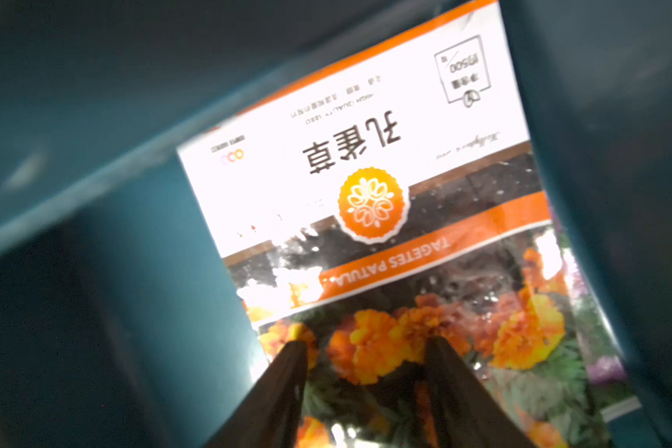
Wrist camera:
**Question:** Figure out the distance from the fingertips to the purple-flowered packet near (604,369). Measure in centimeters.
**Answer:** About 8.9cm

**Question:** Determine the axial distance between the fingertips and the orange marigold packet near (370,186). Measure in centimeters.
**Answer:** About 2.2cm

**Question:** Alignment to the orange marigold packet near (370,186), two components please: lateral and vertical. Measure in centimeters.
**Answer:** Right 0.2cm, then up 5.5cm

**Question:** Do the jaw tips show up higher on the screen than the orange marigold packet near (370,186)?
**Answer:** No

